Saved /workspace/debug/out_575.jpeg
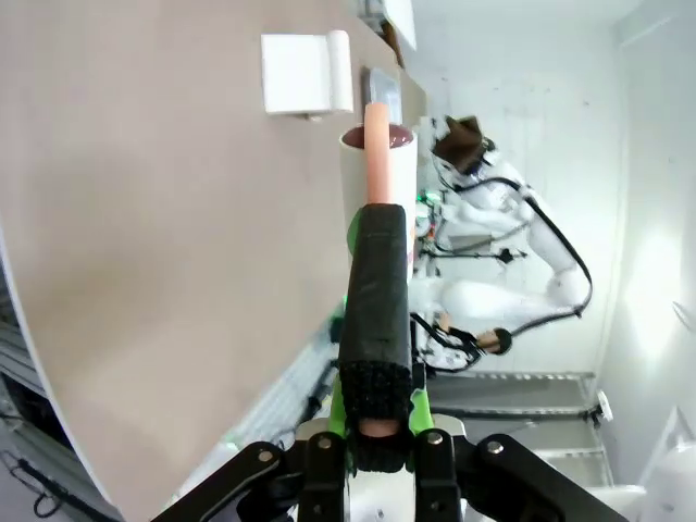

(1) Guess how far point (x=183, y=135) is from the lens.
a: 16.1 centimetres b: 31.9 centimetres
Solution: b
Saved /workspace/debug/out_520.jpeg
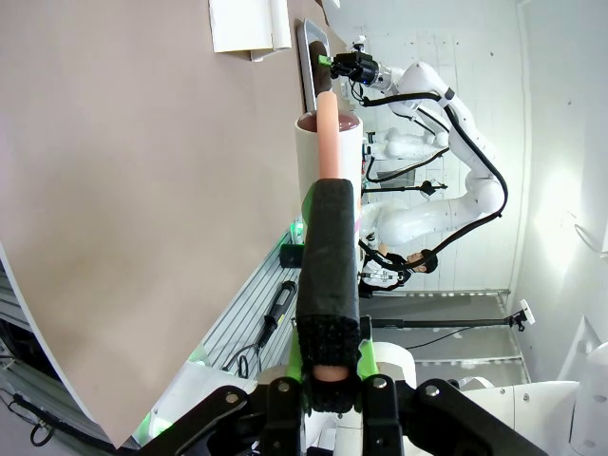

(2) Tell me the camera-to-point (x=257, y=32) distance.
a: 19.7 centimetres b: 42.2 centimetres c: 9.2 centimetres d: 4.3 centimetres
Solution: b
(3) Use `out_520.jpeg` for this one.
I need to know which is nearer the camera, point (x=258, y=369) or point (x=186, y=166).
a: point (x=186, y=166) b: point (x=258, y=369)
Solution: a
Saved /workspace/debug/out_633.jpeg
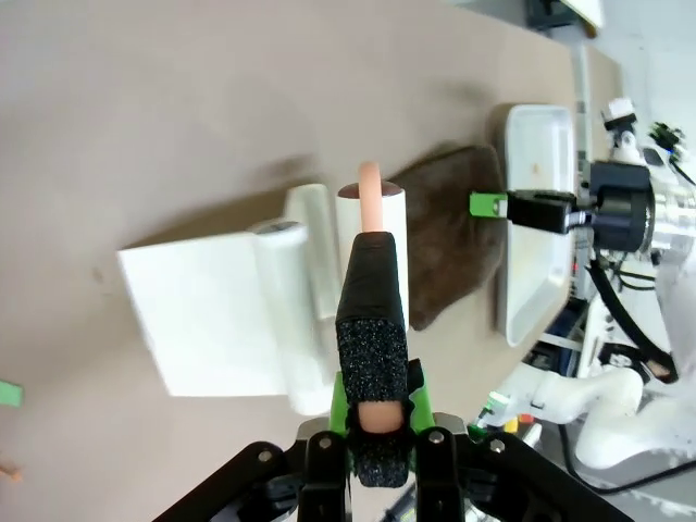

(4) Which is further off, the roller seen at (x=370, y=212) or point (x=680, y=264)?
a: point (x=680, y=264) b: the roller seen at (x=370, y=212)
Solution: a
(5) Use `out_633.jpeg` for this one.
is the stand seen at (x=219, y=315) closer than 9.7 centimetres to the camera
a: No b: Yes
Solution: a
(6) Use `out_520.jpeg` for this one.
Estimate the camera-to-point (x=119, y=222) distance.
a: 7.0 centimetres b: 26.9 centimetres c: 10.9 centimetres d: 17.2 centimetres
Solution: b
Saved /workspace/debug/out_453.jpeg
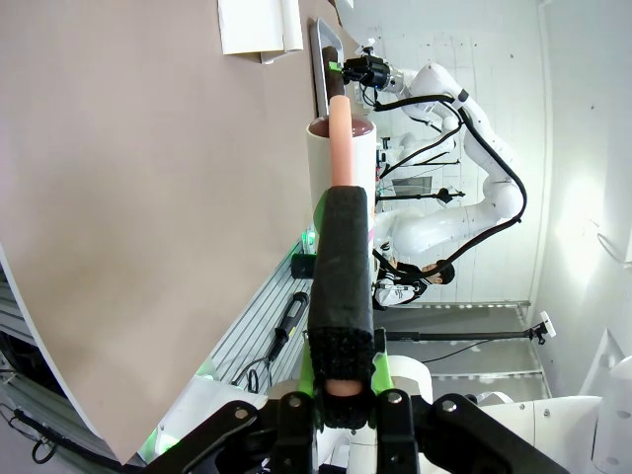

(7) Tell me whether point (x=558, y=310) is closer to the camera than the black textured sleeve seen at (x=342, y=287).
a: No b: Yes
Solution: a
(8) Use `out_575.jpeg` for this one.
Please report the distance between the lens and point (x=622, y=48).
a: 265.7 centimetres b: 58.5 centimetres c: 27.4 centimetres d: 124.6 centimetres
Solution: a
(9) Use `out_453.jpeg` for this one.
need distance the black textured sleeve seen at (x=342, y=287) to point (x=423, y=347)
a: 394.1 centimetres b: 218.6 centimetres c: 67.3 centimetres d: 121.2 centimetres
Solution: a
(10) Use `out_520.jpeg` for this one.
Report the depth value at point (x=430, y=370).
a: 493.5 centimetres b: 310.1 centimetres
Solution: b
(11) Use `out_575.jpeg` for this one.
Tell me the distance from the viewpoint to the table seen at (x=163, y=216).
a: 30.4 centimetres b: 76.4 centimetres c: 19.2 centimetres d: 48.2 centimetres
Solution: a
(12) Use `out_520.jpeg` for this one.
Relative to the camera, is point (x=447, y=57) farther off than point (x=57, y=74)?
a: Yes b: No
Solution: a
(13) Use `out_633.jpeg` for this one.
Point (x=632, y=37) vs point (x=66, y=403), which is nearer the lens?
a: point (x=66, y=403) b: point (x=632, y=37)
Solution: a
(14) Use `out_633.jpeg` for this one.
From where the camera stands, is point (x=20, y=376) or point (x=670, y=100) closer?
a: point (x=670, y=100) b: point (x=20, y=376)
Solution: b
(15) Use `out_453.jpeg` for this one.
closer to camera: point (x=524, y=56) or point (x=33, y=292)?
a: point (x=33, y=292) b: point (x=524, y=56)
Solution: a
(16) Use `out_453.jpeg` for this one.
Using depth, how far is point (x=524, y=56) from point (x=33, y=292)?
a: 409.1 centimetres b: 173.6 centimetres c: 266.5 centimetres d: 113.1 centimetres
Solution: a
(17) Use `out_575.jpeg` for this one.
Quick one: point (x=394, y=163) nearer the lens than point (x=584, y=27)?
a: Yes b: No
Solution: a
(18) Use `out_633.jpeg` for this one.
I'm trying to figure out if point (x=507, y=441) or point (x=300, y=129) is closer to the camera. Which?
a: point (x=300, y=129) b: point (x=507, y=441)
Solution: b
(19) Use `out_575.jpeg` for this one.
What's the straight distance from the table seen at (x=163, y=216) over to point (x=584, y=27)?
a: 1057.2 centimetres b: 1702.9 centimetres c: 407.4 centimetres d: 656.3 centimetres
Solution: c
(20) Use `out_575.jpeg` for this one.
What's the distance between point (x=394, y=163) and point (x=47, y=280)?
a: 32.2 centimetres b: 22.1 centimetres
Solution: b
